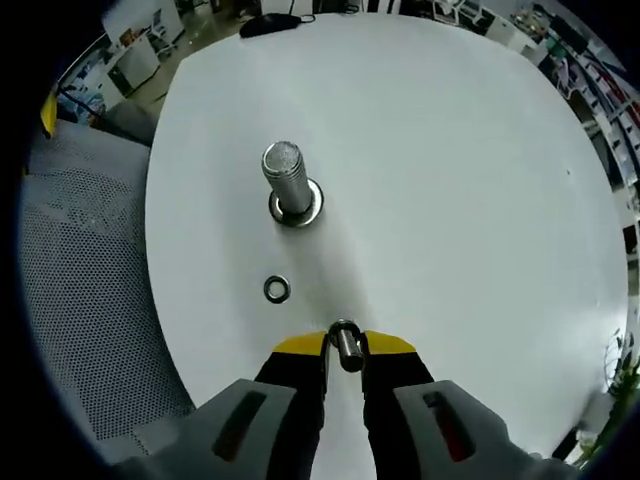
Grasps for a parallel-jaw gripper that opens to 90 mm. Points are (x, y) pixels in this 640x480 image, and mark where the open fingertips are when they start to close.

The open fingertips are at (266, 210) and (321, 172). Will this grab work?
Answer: Yes

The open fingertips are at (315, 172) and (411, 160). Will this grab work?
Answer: No

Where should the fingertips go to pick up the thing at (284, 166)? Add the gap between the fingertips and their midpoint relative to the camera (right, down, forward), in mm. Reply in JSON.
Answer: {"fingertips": [[258, 203], [326, 175]], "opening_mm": 41, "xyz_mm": [-24, -28, 114]}

